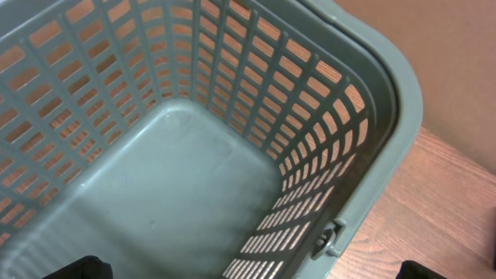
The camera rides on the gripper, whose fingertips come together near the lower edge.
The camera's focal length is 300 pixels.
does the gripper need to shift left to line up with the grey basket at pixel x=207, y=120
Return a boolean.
true
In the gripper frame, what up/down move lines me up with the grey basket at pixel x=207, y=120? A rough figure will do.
The up/down move of the end effector in its own frame that lines it up with the grey basket at pixel x=207, y=120 is 7 centimeters down.
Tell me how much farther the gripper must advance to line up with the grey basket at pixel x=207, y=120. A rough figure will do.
The forward offset of the grey basket at pixel x=207, y=120 from the gripper's fingertips along the gripper's pointing direction is 39 centimeters.
